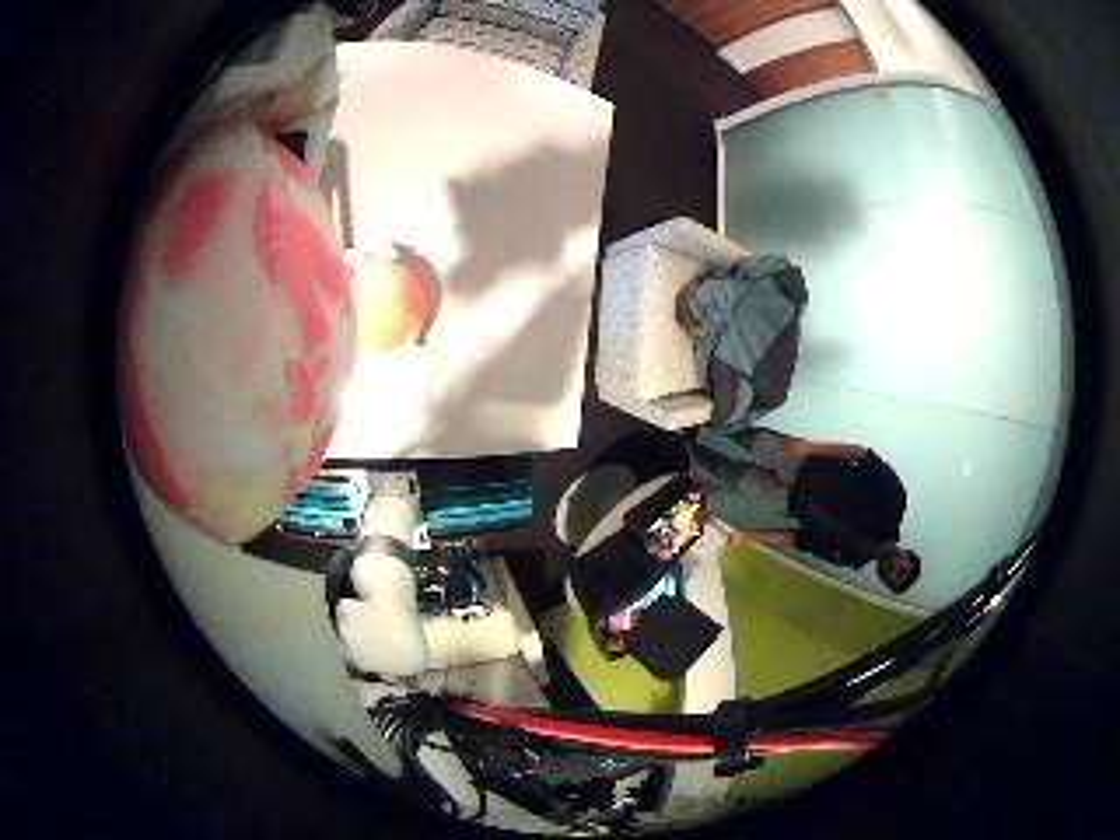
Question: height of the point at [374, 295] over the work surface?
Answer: 10.3 centimetres

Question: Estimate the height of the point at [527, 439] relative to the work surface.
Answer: 0.0 centimetres

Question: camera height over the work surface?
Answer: 44.6 centimetres

